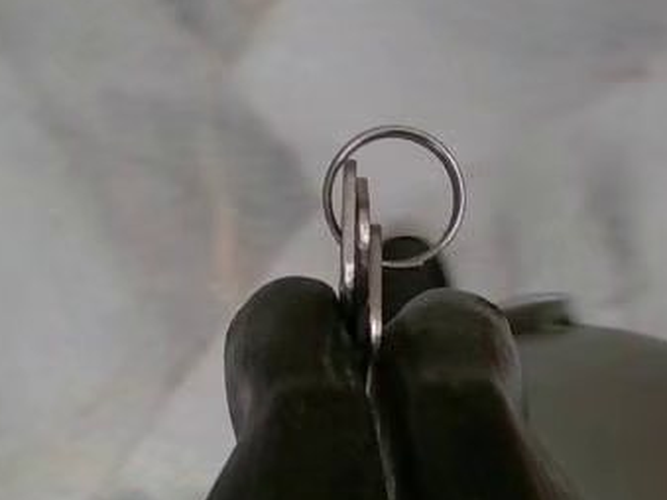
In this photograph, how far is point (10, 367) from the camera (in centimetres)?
64.2

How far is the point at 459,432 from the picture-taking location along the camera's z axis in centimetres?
6.8

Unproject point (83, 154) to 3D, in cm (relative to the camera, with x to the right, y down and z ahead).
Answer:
(-20.0, -7.6, 63.7)

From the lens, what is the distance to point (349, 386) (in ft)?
0.252

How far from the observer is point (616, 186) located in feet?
1.993

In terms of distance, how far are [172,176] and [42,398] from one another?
21.1 centimetres

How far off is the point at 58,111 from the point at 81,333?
17.9 centimetres

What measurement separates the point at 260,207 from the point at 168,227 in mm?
76

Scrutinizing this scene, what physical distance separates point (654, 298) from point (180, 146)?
1.248ft

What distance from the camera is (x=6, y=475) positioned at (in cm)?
64.5

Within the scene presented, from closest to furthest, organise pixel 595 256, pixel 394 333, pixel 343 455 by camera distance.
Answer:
pixel 343 455 → pixel 394 333 → pixel 595 256

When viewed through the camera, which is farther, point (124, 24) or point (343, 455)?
point (124, 24)

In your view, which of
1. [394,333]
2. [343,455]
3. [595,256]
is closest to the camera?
[343,455]

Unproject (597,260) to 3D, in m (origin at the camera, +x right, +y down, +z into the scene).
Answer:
(0.198, 0.009, 0.608)

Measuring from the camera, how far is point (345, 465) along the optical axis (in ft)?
0.206

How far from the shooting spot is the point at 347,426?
0.068m

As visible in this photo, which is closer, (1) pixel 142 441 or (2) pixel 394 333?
(2) pixel 394 333

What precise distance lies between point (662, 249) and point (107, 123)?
0.438 metres

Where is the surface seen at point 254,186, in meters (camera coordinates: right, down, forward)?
(-0.062, -0.049, 0.626)

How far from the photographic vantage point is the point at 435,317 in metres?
0.088

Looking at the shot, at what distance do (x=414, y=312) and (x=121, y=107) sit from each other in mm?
585

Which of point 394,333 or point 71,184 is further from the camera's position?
point 71,184

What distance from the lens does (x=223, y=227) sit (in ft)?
2.059
